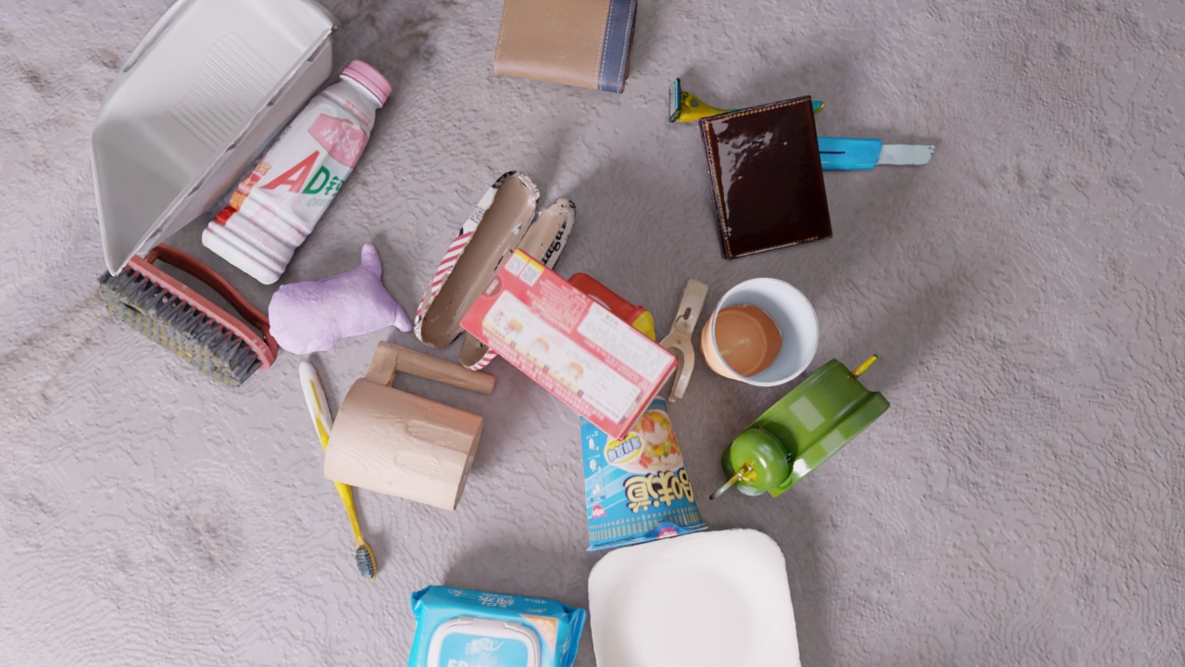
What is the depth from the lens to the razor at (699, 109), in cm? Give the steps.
Edge pixels: (670, 101), (823, 102)
Real span parallel to the image plane ≈ 13.2 cm
Span in pixels = √((823 - 670)² + (102 - 101)²) = 153 px
Focal length ≈ 850 px
Depth = focal length · real span / span in pixels = 850 · 13.2 / 153 = 73.3 cm
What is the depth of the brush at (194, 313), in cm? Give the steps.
Edge pixels: (107, 272), (264, 369)
Real span parallel to the image plane ≈ 15.1 cm
Span in pixels = √((264 - 107)² + (369 - 272)²) = 185 px
Depth = focal length · real span / span in pixels = 850 · 15.1 / 185 = 69.4 cm
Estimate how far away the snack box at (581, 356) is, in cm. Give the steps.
Edge pixels: (487, 285), (652, 403)
Real span parallel to the image plane ≈ 15.1 cm
Span in pixels = √((652 - 487)² + (403 - 285)²) = 203 px
Depth = focal length · real span / span in pixels = 850 · 15.1 / 203 = 63.2 cm
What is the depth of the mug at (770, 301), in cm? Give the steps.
Edge pixels: (701, 332), (819, 332)
Real span parallel to the image plane ≈ 9.3 cm
Span in pixels = 819 - 701 = 118 px
Depth = focal length · real span / span in pixels = 850 · 9.3 / 118 = 67.0 cm
